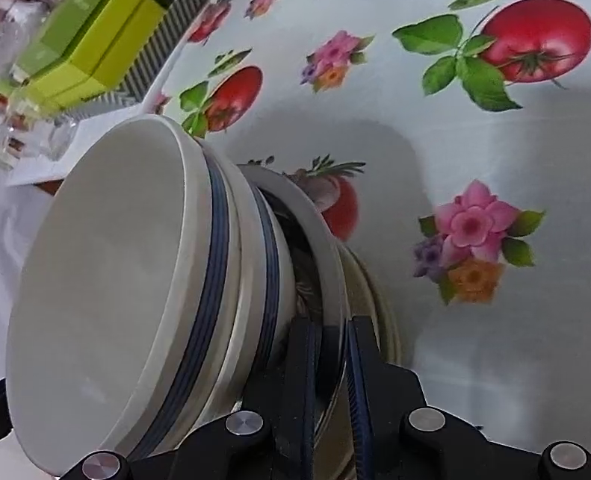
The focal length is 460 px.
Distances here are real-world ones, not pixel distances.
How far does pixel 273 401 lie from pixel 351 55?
26.3 cm

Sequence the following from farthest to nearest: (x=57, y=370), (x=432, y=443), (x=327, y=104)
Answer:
1. (x=327, y=104)
2. (x=57, y=370)
3. (x=432, y=443)

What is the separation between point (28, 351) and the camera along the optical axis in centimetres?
15.2

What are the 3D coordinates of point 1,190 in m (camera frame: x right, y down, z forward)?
(-0.738, -0.111, 0.979)

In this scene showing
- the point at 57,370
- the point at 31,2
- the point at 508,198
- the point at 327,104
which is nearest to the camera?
the point at 57,370

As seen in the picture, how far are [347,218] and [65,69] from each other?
0.46 m

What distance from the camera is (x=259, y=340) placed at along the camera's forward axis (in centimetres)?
10.9

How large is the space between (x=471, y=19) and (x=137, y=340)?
248mm

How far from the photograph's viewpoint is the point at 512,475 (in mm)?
65

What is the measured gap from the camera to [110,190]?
16.4 cm

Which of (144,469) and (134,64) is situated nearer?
(144,469)

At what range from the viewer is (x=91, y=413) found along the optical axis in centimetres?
14.1

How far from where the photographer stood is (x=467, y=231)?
0.632 ft

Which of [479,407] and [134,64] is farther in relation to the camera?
[134,64]

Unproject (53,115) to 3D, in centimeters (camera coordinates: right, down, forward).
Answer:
(-41.1, -20.3, 67.8)

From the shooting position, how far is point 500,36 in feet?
0.72

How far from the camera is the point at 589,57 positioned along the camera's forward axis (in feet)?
0.59

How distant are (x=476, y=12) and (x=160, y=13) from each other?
46.5 cm

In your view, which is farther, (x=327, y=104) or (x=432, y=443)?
(x=327, y=104)

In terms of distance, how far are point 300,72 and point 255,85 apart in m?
0.05

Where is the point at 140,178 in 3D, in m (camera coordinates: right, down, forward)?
(-0.056, -0.022, 0.157)

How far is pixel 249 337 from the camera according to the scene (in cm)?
10.6

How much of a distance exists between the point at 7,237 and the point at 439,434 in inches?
47.21
